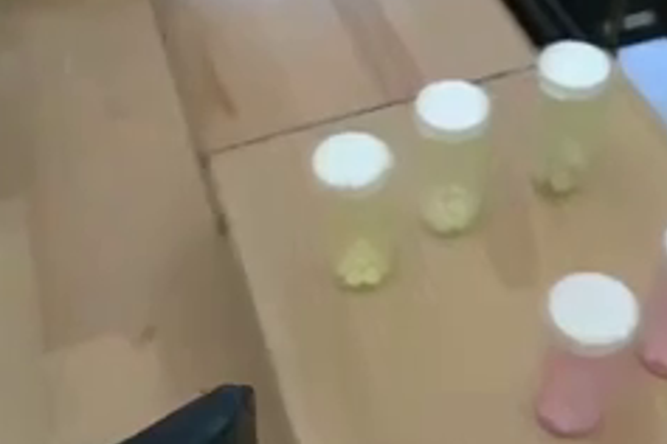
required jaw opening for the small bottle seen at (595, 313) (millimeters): 24
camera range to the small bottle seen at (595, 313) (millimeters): 269
